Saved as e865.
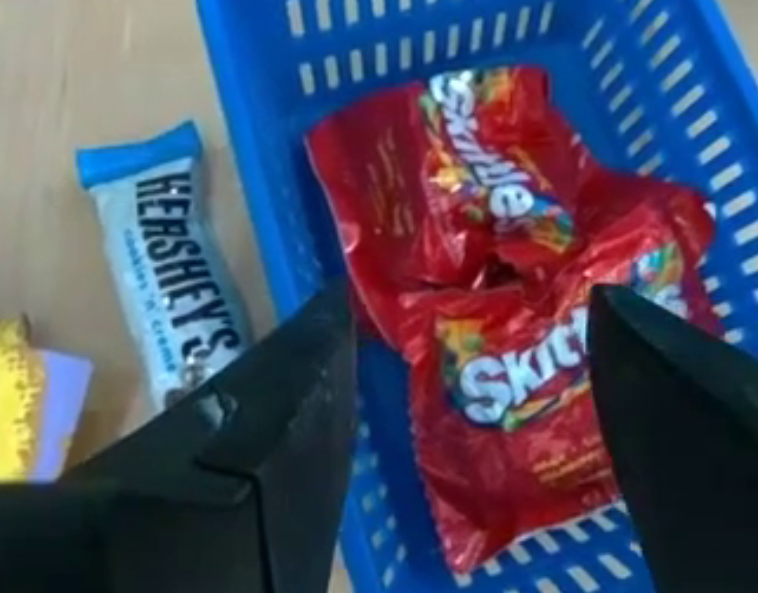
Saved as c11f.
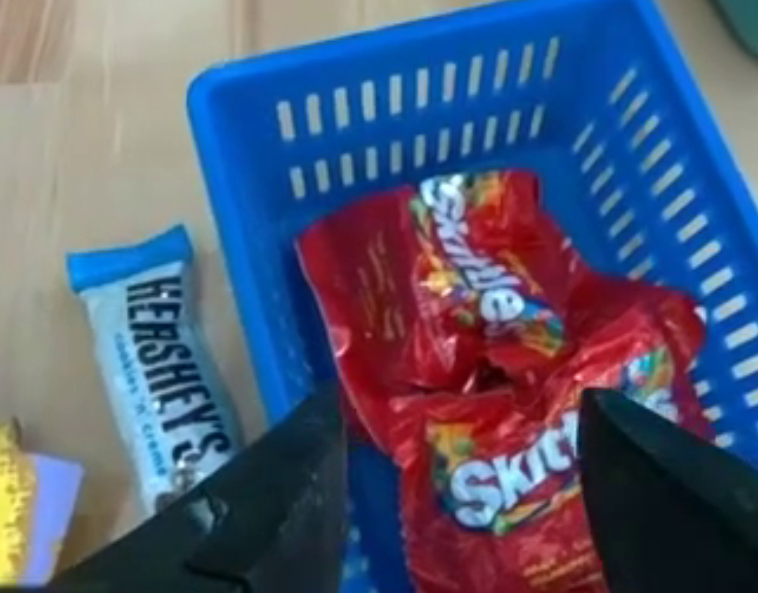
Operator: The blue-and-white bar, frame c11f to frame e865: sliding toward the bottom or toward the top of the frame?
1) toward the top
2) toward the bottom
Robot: 1
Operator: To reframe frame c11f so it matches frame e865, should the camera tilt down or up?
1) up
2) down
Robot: 2
